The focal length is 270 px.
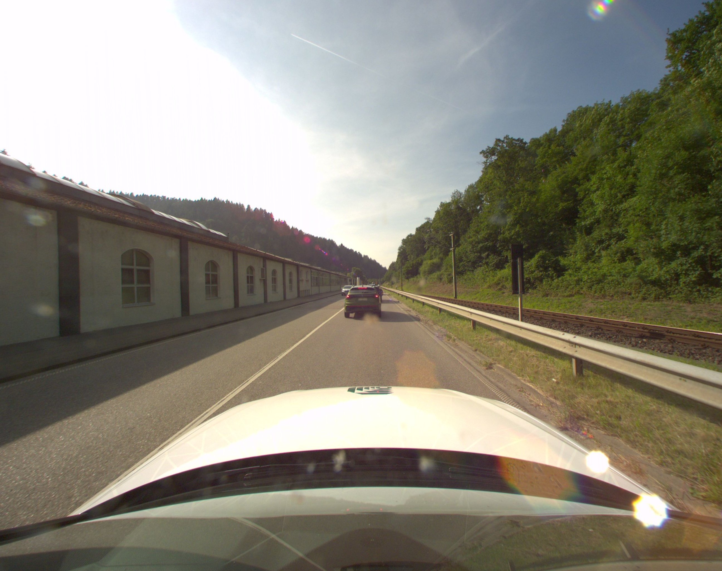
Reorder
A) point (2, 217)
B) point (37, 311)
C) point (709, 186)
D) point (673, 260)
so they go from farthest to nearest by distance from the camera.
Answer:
point (673, 260) → point (709, 186) → point (37, 311) → point (2, 217)

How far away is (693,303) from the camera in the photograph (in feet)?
43.7

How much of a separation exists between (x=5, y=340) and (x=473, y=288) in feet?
132

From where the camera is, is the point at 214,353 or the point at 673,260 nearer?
the point at 214,353

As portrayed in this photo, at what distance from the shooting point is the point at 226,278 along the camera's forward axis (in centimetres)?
1708

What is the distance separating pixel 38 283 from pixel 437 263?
237 feet

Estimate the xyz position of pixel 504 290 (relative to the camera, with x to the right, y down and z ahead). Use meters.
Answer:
(15.84, 0.79, 30.83)

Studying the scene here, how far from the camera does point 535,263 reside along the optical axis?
997 inches

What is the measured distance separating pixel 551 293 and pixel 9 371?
1140 inches

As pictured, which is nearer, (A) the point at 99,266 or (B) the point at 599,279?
(A) the point at 99,266

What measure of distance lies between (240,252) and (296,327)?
37.4 ft

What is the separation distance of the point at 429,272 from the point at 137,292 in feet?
223

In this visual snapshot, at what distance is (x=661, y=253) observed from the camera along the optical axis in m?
15.4

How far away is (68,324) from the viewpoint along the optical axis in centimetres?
810

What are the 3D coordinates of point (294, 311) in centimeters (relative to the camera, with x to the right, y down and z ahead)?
(-446, 166, 1685)

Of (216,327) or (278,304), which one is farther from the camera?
(278,304)

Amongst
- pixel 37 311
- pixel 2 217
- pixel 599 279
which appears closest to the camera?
pixel 2 217

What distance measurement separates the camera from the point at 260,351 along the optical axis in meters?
6.43

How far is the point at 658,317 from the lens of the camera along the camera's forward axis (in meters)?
12.8

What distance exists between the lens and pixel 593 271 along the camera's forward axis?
22.8 metres

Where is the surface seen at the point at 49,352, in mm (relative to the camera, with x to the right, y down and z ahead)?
(-7256, 1542, 6191)

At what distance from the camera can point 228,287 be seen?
56.9 ft

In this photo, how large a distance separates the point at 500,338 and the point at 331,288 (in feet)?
175
